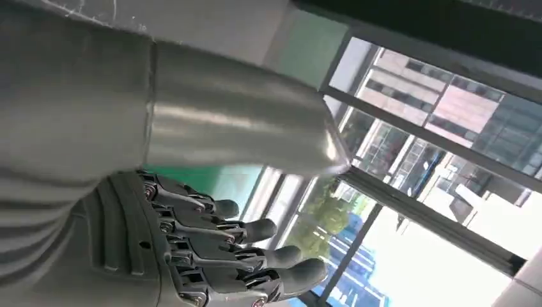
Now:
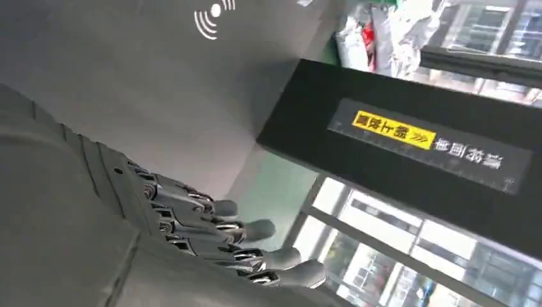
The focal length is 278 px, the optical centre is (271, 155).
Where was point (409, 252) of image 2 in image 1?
[421, 126]
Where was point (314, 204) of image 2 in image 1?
[331, 82]
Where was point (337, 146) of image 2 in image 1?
out of view
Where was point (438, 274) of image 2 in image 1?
[446, 147]
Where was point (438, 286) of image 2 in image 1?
[444, 156]
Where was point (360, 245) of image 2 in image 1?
[374, 122]
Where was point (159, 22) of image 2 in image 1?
out of view
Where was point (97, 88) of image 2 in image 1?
out of view
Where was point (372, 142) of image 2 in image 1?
out of view
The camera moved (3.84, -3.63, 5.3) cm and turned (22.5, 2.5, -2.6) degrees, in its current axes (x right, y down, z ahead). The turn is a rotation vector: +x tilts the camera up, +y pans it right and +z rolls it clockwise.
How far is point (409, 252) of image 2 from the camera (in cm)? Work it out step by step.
Match in image 1: (421, 126)
Lens distortion: small
Corrected for the turn = (421, 126) rotated by (-22.5, -2.5, 2.6) degrees = (410, 244)
Disparity in y = 244 - 252 = -8 px, too small to triangulate
Depth ≈ 239.8 cm
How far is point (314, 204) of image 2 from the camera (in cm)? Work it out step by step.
Match in image 1: (331, 82)
Lens distortion: small
Corrected for the turn = (331, 82) rotated by (-22.5, -2.5, 2.6) degrees = (318, 196)
Disparity in y = 196 - 204 = -8 px, too small to triangulate
Depth ≈ 283.1 cm
